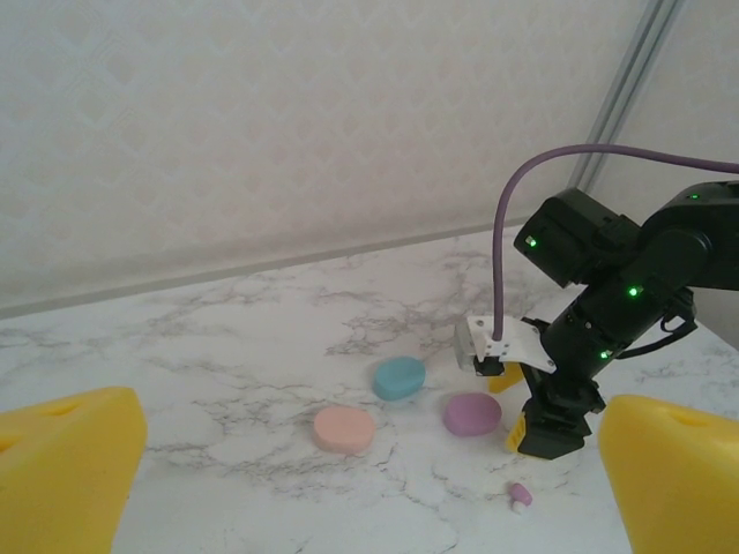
Depth of pixel <101, 195> from the viewer (inches)?
Answer: 19.9
distance from camera to pixel <438, 292> (inches)?
Answer: 25.4
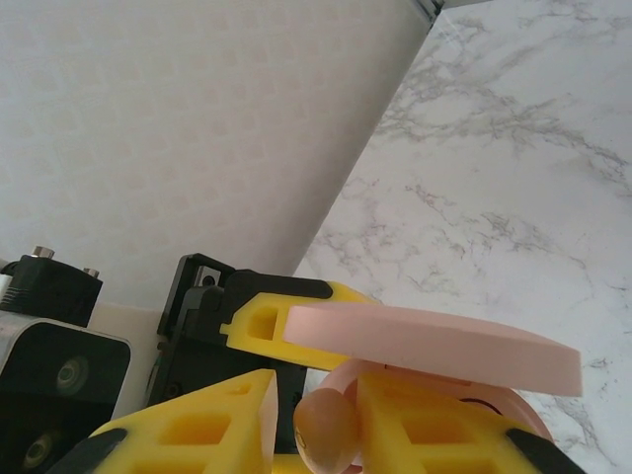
Depth of pixel <555, 55> from the viewer (inches)?
Answer: 19.3
distance from camera to pixel <497, 235> (inches)?
Answer: 18.0
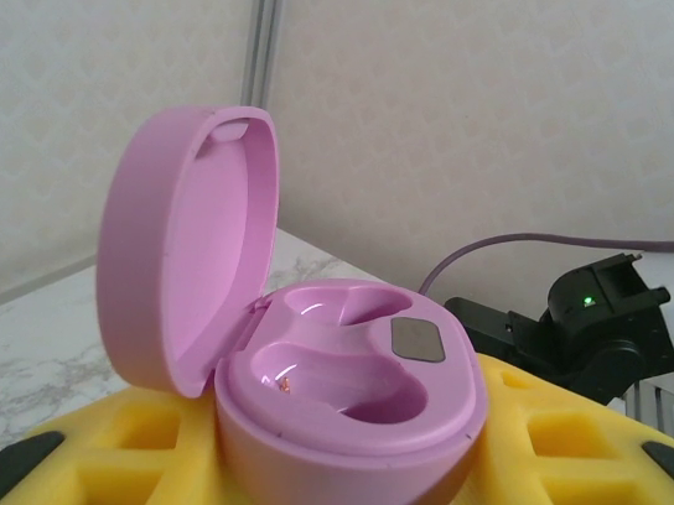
Depth of pixel <673, 90> from the viewer (inches)?
Answer: 22.4
distance from camera to pixel <483, 235> (inches)?
Answer: 29.7
